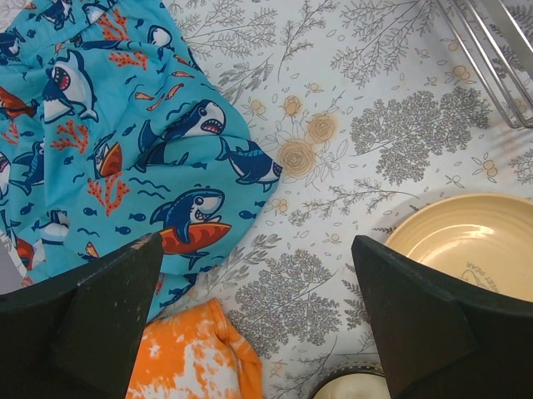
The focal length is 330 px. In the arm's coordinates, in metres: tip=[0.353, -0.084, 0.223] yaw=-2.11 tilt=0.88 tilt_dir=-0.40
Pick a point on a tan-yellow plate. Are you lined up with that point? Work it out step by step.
Tan-yellow plate: at (475, 237)
Going straight down, the gripper lands at: (289, 217)
Offset right in the picture ≈ 0.180 m
Offset up in the picture ≈ -0.017 m
Picture right, in the arm's axes = (cos(yaw), sin(yaw)) = (cos(-2.11), sin(-2.11)) = (-0.513, -0.858)
Picture up, in the arm's axes = (-sin(yaw), cos(yaw)) = (0.858, -0.513)
Move = offset right × picture right + offset up × picture up = 0.180 × (-0.513, -0.858) + (-0.017) × (0.858, -0.513) = (-0.107, -0.146) m
New position = tip + move = (0.353, -0.084) + (-0.107, -0.146) = (0.246, -0.230) m
Distance to move = √((-0.107)² + (-0.146)²) = 0.181 m
Lined up (within 0.02 m)? 0.181 ≥ 0.02, so no
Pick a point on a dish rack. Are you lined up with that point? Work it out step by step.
Dish rack: at (491, 37)
Going straight down, the gripper lands at: (289, 217)
Offset right in the picture ≈ 0.188 m
Offset up in the picture ≈ 0.171 m
Picture right, in the arm's axes = (cos(yaw), sin(yaw)) = (cos(-2.11), sin(-2.11)) = (-0.513, -0.858)
Picture up, in the arm's axes = (-sin(yaw), cos(yaw)) = (0.858, -0.513)
Move = offset right × picture right + offset up × picture up = 0.188 × (-0.513, -0.858) + 0.171 × (0.858, -0.513) = (0.050, -0.249) m
New position = tip + move = (0.353, -0.084) + (0.050, -0.249) = (0.403, -0.333) m
Distance to move = √(0.050² + (-0.249)²) = 0.254 m
Lined up (within 0.02 m)? 0.254 ≥ 0.02, so no
